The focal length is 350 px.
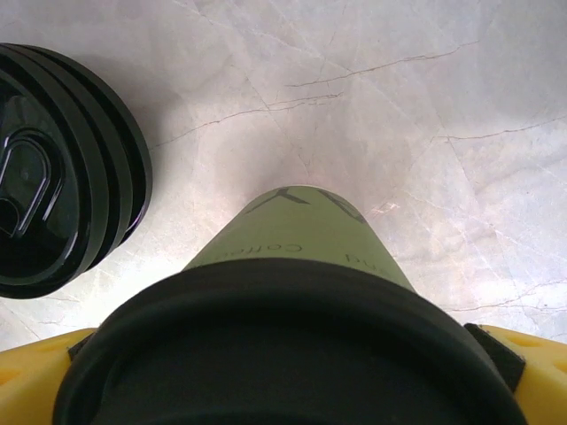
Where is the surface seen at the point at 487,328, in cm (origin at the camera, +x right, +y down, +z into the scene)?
(5.2, 2.9, 8.6)

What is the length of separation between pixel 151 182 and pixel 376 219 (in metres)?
0.101

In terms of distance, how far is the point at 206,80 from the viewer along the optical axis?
0.477 feet

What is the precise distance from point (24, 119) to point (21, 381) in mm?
101

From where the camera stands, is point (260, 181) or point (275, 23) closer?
point (275, 23)

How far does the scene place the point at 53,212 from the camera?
0.138 metres

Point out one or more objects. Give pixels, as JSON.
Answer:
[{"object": "takeout coffee", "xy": [301, 240]}]

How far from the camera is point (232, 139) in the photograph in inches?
6.02

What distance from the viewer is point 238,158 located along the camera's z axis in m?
0.156

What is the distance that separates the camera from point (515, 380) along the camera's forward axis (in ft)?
0.235

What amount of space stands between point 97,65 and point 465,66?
15.1cm

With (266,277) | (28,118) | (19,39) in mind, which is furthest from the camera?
(19,39)

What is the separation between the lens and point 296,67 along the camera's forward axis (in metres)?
0.140

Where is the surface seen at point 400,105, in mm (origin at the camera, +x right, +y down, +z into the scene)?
(49, -44, 142)

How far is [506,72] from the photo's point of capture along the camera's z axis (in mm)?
133

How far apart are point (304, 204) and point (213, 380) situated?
0.081 metres

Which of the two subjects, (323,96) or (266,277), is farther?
(323,96)

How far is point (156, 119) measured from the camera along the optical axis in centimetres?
15.3
